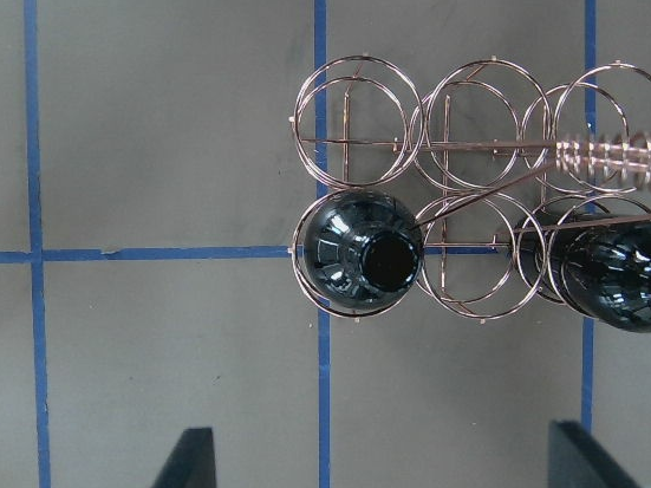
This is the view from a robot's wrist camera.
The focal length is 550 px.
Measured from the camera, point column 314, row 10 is 458 mm away.
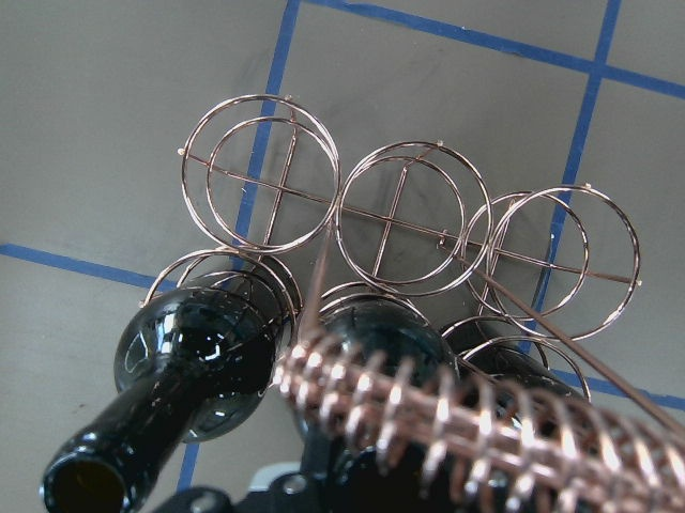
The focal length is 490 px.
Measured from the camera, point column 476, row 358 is 339 mm away.
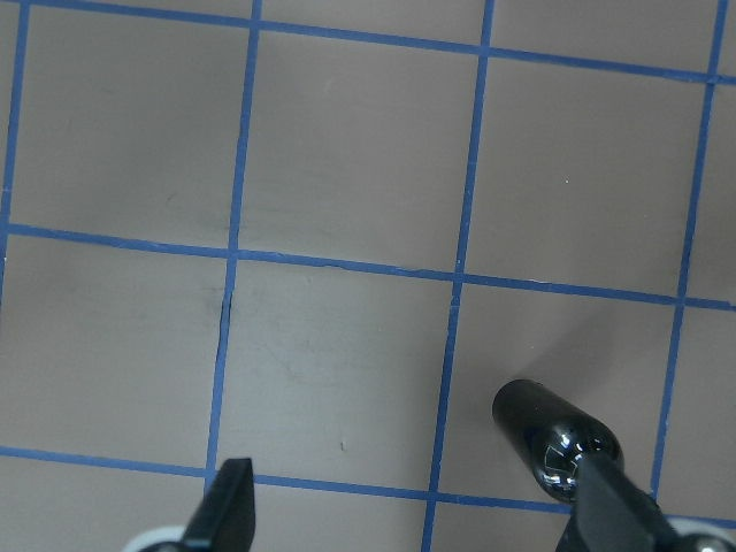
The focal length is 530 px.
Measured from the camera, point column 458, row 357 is 567 mm away.
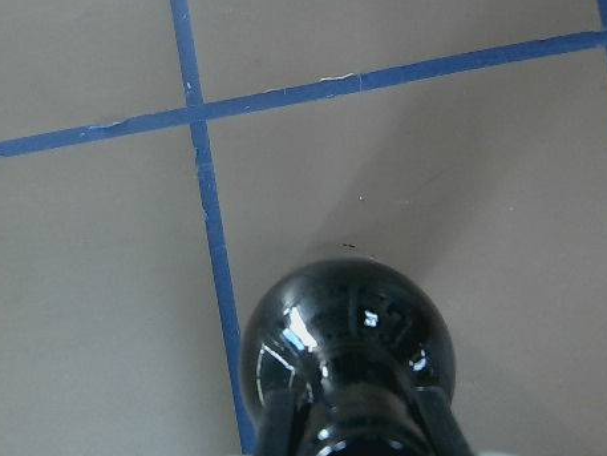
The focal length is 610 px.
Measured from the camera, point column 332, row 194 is 354 mm away.
